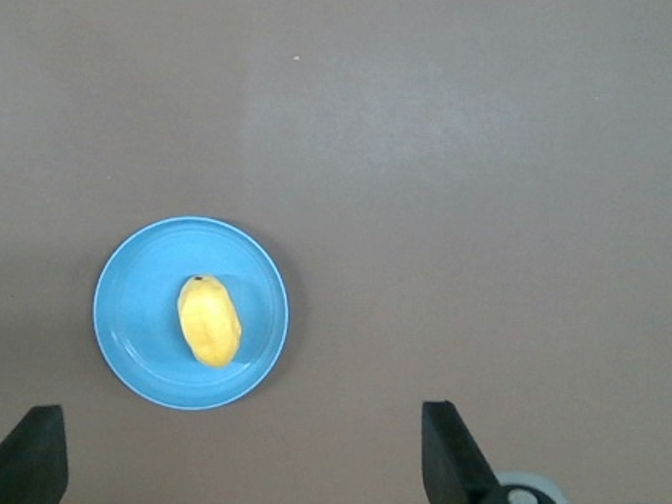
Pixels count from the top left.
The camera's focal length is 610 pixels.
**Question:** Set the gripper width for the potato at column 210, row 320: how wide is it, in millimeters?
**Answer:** Probably around 54 mm.

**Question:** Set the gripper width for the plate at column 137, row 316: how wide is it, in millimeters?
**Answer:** Probably around 196 mm.

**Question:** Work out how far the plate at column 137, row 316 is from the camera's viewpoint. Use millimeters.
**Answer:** Looks like 627 mm.

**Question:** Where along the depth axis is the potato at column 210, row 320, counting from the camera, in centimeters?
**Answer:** Around 57.1 cm.

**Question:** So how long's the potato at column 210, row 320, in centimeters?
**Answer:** Roughly 9.0 cm.

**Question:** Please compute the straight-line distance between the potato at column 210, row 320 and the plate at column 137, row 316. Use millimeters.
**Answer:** They're about 101 mm apart.

